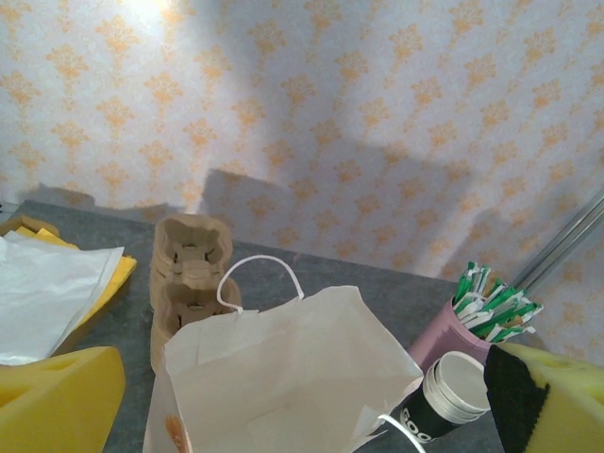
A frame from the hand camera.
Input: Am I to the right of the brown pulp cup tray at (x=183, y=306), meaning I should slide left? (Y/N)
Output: Y
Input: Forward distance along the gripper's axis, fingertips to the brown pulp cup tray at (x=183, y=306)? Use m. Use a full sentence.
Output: In the pointing direction, the distance still to close between the jaws and the brown pulp cup tray at (x=183, y=306) is 0.333m.
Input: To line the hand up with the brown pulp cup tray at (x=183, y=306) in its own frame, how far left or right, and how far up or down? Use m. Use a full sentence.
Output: The sideways and vertical offset from the gripper's axis to the brown pulp cup tray at (x=183, y=306) is 0.160m to the left and 0.242m down.
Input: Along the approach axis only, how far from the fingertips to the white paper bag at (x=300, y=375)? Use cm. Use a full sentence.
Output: Along where the gripper points, the separation between its tips and the white paper bag at (x=300, y=375) is 26.3cm.
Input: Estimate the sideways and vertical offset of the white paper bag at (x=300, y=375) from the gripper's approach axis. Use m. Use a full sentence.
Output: The alignment correction needed for the white paper bag at (x=300, y=375) in the tool frame is 0.001m to the left and 0.292m down.
